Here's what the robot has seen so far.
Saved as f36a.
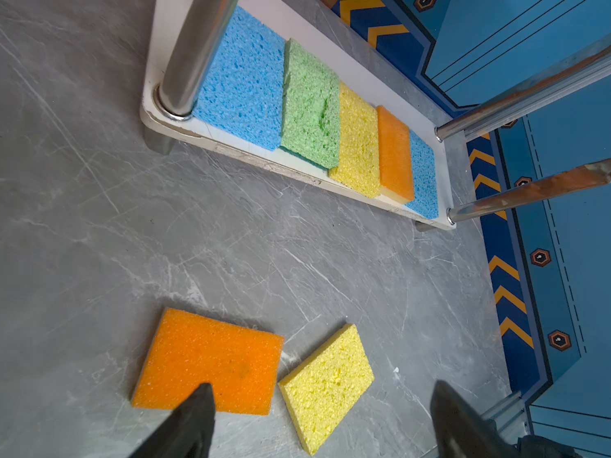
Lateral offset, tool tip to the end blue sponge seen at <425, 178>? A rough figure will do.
Right by 164 mm
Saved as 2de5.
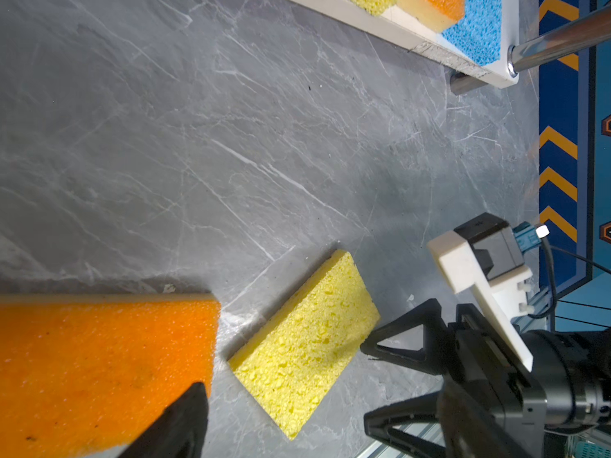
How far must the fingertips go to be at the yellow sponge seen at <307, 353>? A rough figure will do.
Approximately 124 mm
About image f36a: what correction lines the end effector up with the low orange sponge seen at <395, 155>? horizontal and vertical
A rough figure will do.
Right by 103 mm and up by 16 mm
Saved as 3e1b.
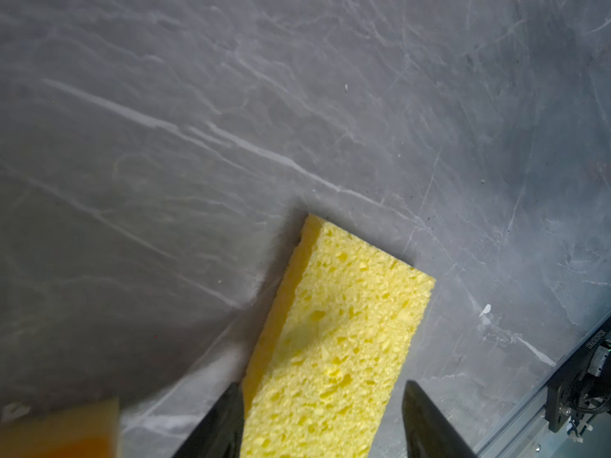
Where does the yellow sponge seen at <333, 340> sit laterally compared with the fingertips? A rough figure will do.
Right by 5 mm
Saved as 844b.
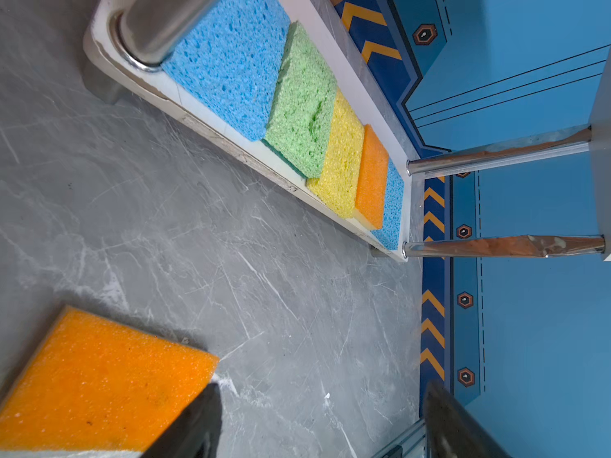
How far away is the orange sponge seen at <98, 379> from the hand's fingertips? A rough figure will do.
Approximately 166 mm
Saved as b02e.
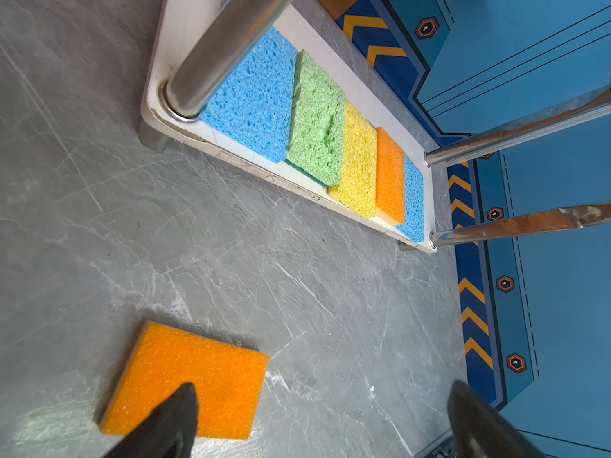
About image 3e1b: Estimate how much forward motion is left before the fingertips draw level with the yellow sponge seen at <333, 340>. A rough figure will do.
Approximately 26 mm
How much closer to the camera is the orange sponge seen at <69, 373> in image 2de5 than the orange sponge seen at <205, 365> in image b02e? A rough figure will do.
103 mm
